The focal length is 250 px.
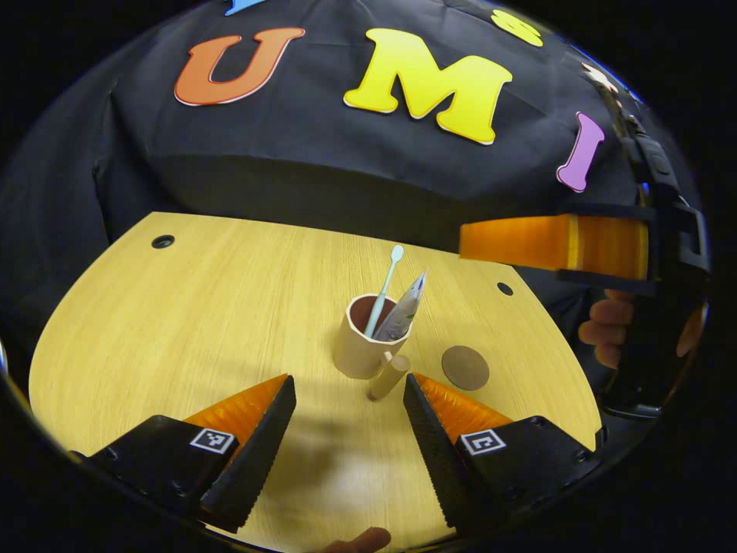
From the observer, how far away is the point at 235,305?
334mm

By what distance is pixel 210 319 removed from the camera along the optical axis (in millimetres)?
296

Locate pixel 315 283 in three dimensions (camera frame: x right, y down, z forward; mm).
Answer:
(-94, 15, 430)

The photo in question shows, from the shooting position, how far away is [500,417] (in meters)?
0.085

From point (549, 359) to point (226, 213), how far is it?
841 millimetres

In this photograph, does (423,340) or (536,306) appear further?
(536,306)

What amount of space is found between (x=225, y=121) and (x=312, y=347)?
53.7cm

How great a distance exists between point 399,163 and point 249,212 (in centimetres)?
36.8

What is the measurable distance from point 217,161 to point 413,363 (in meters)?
0.592

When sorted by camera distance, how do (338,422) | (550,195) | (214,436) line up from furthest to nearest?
(550,195) > (338,422) > (214,436)

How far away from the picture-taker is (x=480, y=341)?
1.333 ft

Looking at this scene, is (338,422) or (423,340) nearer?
(338,422)

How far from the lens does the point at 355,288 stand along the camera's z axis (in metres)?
0.450

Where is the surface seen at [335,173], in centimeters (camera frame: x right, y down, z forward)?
(-6.9, -25.1, 47.9)

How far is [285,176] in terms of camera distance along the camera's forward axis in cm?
46.8

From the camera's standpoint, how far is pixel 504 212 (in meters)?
0.572

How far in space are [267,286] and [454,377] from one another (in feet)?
1.128

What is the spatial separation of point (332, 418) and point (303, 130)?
56.2 cm

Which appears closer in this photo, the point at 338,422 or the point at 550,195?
the point at 338,422

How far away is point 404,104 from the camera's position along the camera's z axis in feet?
1.288

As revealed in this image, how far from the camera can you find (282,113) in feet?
1.229

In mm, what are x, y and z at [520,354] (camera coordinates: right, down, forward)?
(305, 173, 400)

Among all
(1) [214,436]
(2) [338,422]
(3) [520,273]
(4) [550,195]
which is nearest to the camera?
(1) [214,436]
